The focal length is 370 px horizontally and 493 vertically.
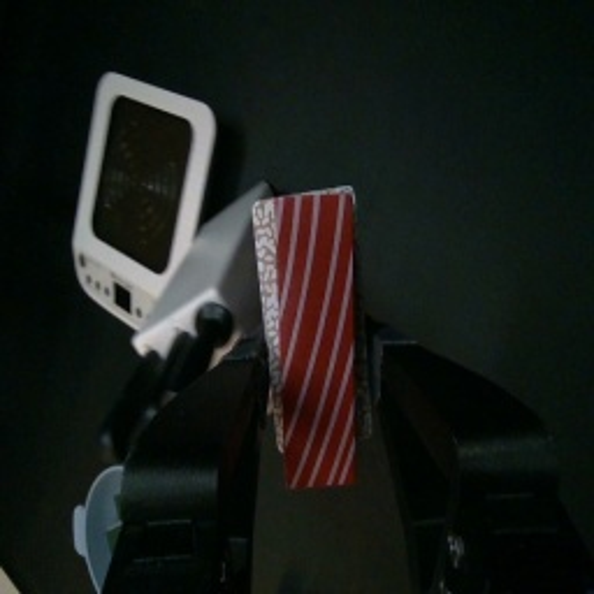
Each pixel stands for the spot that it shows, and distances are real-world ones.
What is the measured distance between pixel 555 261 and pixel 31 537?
64.7 centimetres

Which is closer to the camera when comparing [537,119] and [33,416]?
[537,119]

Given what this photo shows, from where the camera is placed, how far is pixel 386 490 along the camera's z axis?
314 millimetres

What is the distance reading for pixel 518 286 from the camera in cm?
27.3

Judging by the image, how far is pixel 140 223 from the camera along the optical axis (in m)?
0.355

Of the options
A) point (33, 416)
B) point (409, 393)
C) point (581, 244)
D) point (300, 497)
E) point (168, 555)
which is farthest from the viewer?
point (33, 416)

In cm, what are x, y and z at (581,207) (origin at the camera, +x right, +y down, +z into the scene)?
(20.1, -4.8, 25.4)

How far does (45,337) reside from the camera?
0.471 meters

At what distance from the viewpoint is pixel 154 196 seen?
347 millimetres

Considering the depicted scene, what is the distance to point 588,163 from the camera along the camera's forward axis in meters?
0.253

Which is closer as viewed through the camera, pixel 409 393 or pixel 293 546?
pixel 409 393

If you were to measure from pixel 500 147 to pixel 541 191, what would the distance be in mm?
39

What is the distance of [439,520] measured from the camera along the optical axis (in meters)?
0.101

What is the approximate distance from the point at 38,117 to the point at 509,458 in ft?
1.944

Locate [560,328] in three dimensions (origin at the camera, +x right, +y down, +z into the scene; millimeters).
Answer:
(192, 16, 262)

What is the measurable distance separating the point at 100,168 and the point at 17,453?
341 mm

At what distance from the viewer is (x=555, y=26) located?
261 millimetres

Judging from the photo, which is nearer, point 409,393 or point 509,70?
point 409,393

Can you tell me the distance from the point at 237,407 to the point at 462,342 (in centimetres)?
24.8

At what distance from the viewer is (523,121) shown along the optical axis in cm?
26.9

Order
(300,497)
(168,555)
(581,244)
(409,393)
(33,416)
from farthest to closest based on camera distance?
(33,416), (300,497), (581,244), (409,393), (168,555)

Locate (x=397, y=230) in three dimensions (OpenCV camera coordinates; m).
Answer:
(0.087, -0.043, 0.311)

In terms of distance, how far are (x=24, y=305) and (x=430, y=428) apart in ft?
1.868
